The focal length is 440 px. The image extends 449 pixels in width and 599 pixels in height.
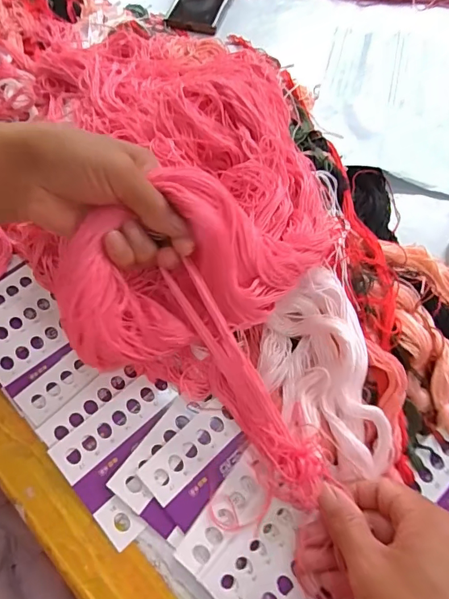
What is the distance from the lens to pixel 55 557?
0.292 m

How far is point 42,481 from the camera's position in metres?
0.312

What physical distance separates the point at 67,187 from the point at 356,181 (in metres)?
0.300

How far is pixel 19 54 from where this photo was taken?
47.5 centimetres

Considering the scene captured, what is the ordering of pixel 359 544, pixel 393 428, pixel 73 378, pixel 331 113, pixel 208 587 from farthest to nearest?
pixel 331 113, pixel 73 378, pixel 393 428, pixel 208 587, pixel 359 544

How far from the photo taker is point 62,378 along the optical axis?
0.348 m

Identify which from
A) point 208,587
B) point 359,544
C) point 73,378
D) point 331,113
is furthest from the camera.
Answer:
point 331,113

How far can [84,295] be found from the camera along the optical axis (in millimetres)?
281

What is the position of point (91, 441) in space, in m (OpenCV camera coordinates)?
(-0.098, 0.104, 0.324)

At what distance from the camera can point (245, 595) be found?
11.12 inches

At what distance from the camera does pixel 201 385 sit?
1.116 feet

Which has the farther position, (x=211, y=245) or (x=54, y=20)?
(x=54, y=20)

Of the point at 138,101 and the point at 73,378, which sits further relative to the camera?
the point at 138,101

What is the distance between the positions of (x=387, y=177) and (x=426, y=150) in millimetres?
66

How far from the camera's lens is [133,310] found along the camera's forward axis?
12.09 inches

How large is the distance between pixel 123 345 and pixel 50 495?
0.117 meters

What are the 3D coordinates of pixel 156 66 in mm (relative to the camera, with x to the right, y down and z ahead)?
(-70, -239, 447)

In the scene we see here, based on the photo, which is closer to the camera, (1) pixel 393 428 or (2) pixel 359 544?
(2) pixel 359 544

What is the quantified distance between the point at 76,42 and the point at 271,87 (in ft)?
0.798

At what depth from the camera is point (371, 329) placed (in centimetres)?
35.0

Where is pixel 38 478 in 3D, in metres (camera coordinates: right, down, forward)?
(-0.132, 0.126, 0.312)

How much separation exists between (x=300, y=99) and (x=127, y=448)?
1.313ft

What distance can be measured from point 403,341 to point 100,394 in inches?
9.24
